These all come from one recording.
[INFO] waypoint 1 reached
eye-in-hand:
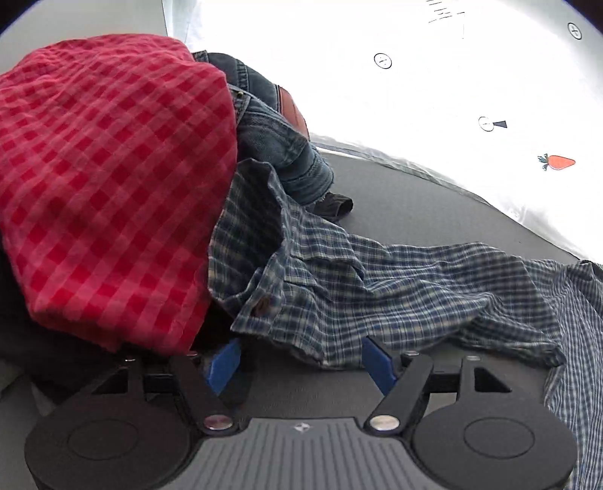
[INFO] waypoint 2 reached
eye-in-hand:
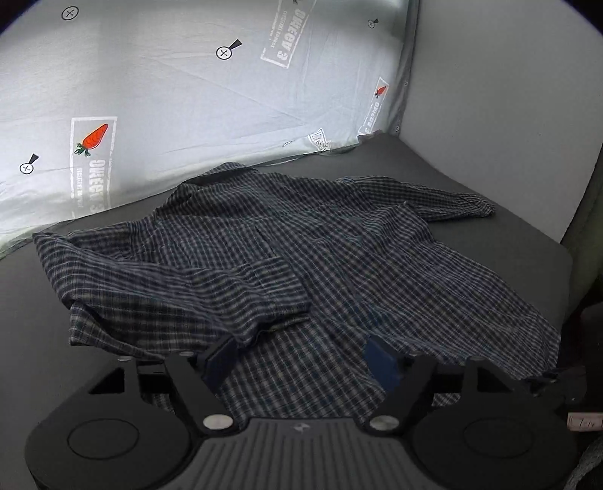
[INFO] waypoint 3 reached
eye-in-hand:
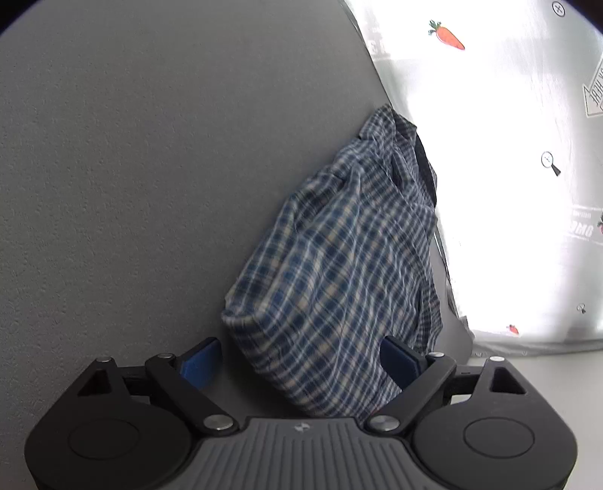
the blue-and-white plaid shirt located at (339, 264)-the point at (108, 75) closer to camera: The point at (108, 75)
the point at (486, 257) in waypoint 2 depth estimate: 470 millimeters
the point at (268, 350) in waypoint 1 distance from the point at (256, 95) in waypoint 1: 215 millimeters
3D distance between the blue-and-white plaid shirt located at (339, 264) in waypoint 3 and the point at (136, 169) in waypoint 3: 141 millimeters
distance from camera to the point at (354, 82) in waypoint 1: 365 millimeters
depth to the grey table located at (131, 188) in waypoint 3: 115 millimeters
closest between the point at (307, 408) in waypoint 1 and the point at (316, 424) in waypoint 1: The point at (316, 424) in waypoint 1
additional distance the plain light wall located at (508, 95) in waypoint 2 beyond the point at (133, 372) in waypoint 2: 431 millimeters
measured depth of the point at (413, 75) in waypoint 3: 383 millimeters
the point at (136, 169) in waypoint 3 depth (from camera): 117 millimeters
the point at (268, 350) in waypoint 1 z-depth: 203 millimeters
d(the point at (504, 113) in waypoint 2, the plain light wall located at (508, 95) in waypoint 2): 62 millimeters
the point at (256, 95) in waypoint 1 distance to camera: 209 millimeters
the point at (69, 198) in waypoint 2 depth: 372 millimeters
